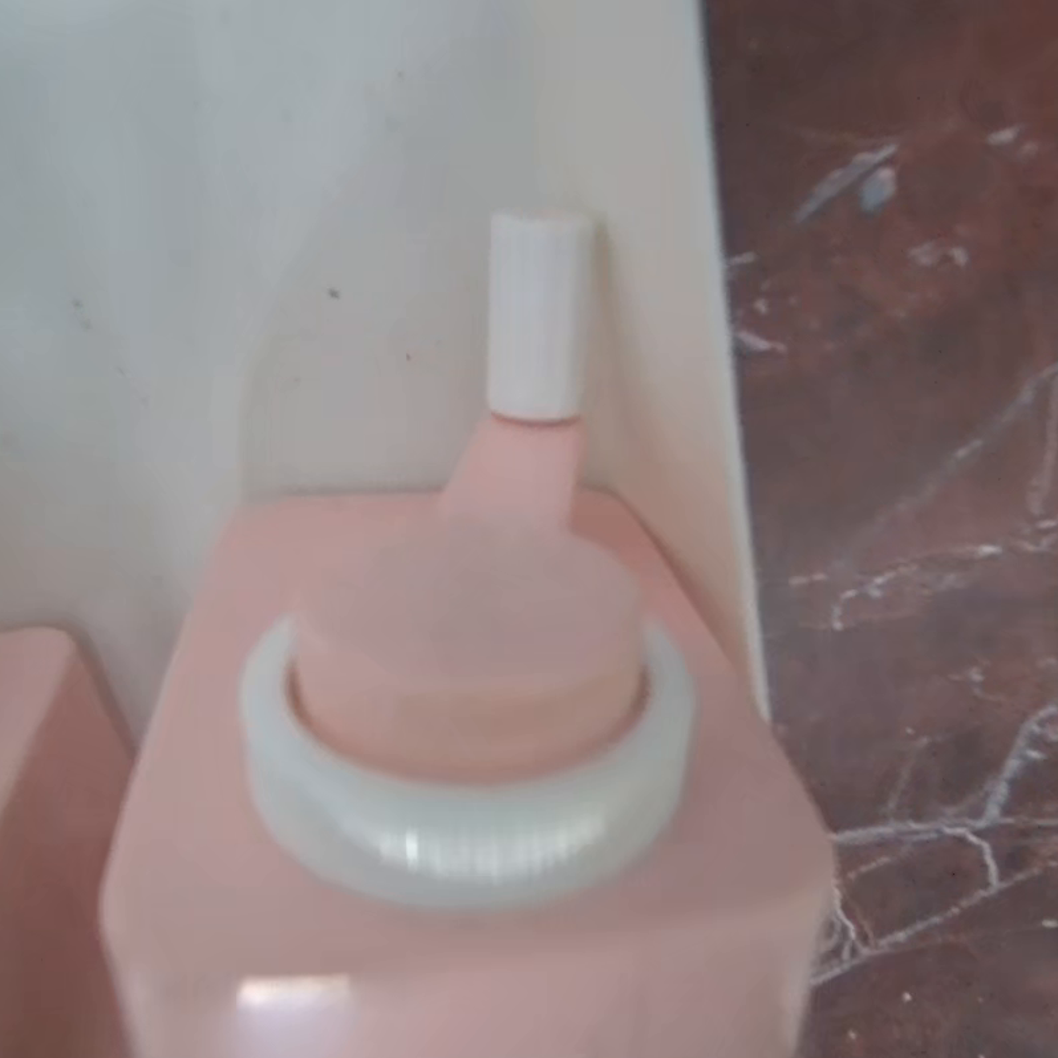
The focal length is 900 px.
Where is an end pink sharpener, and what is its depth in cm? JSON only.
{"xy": [459, 969], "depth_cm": 5.8}
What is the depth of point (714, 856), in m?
0.065
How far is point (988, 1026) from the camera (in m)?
0.206
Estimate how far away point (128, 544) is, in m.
0.124
